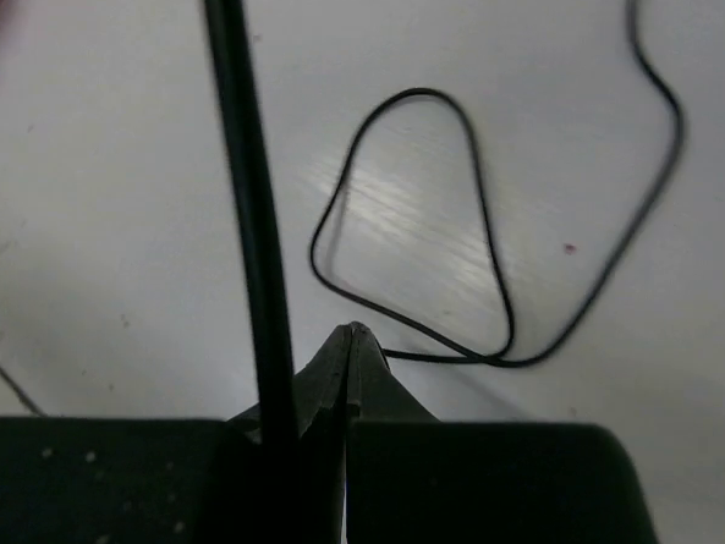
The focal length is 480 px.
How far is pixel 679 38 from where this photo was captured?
200 millimetres

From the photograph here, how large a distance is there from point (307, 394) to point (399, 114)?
18.5 cm

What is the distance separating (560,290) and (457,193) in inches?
2.52

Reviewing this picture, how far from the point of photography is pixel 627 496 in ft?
0.099

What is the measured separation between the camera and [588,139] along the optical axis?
0.208 m

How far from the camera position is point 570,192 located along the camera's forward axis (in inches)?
8.20

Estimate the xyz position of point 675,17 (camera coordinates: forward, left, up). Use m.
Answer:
(0.201, -0.134, 0.109)

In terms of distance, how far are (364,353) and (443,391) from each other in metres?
0.113

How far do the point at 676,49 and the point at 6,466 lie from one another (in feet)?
0.833

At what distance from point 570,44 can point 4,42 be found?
1.307 feet

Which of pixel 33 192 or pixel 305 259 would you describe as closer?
pixel 305 259

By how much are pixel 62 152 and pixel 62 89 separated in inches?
1.82

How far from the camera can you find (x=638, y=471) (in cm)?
18.6

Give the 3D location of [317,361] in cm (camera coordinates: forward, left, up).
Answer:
(11.1, 1.0, -2.1)

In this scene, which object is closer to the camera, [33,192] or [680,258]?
[680,258]

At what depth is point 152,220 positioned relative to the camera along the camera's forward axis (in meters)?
0.291

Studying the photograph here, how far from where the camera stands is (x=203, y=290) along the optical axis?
0.272 m

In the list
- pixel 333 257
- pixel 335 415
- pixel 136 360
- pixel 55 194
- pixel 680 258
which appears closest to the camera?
pixel 335 415

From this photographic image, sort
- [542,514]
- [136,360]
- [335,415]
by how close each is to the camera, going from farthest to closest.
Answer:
1. [136,360]
2. [335,415]
3. [542,514]

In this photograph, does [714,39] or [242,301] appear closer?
[714,39]

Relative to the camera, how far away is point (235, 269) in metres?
0.266

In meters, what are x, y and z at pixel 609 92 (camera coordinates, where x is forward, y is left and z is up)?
(0.207, -0.108, 0.079)

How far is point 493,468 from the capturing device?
3.1cm
